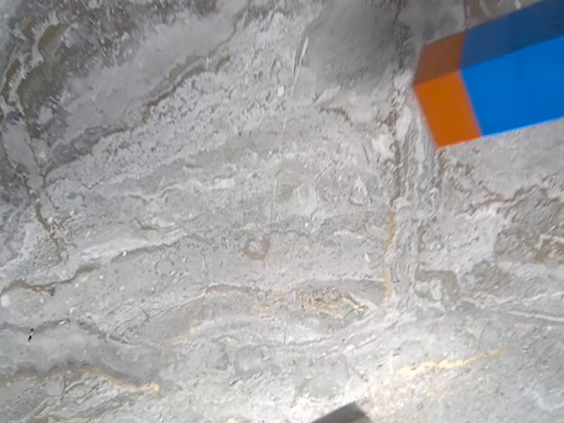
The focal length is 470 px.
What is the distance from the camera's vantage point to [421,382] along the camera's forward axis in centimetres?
26.4

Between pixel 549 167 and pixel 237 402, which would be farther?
pixel 549 167

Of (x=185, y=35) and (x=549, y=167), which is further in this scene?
(x=549, y=167)

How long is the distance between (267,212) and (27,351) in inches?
5.27

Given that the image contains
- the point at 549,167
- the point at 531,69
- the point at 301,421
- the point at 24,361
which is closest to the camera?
the point at 531,69

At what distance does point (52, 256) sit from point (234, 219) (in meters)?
0.090

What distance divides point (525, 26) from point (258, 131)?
0.411 feet

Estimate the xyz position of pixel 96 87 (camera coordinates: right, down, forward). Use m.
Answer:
(-0.091, -0.056, 0.232)

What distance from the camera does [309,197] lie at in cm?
25.3

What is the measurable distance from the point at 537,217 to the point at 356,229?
0.111 metres

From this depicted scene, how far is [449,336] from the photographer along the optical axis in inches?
10.53

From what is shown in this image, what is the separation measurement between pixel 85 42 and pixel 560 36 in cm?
20.4

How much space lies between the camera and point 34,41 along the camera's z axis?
0.744 ft

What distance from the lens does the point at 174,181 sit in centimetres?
23.9

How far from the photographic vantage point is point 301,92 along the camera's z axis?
0.828ft

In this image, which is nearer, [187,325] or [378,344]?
[187,325]

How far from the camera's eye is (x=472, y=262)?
10.66 inches

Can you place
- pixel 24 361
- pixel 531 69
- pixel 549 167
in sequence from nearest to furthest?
pixel 531 69 → pixel 24 361 → pixel 549 167

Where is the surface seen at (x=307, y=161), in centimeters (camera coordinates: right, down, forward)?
(1.3, -2.5, 25.3)

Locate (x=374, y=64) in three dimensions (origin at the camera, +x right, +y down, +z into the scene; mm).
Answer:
(49, -74, 260)

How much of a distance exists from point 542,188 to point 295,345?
167 millimetres

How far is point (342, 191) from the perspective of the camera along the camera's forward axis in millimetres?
256

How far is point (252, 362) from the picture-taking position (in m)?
0.245
